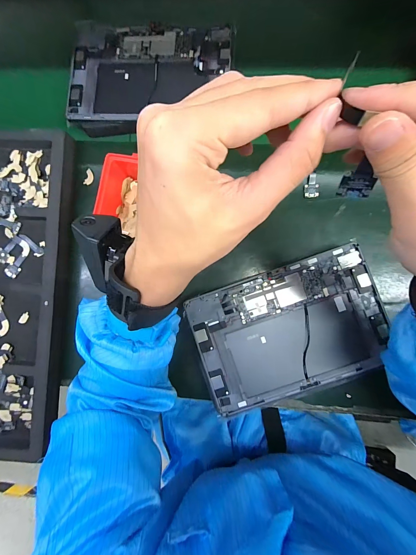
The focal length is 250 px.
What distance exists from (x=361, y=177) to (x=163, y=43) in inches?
16.63

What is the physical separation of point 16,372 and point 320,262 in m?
0.473

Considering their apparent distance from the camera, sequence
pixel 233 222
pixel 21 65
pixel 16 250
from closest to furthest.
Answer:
pixel 233 222
pixel 16 250
pixel 21 65

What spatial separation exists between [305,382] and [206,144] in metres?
0.331

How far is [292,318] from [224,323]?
95 mm

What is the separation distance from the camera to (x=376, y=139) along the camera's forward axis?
0.381 ft

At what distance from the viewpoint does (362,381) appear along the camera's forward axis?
1.128ft

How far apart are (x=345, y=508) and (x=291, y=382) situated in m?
0.128

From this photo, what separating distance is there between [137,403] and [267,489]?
0.542ft

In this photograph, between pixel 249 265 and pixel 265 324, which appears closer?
pixel 265 324

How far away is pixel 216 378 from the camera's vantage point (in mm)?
342

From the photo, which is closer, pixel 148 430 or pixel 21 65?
pixel 148 430

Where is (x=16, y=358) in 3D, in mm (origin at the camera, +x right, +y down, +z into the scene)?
(-292, 124, 377)

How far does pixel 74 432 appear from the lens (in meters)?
0.251

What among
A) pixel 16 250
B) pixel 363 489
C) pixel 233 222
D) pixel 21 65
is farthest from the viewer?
pixel 21 65

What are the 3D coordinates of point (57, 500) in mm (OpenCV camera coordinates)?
(-132, 195, 215)

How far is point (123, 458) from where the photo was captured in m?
0.234

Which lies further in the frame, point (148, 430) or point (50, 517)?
point (148, 430)

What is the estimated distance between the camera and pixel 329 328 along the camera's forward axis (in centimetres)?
33.8

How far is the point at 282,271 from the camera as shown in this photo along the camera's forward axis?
1.130ft

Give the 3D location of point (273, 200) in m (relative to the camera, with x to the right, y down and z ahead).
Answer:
(0.036, -0.042, 0.136)

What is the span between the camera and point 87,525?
197 millimetres

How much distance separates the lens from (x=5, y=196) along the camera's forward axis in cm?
39.0
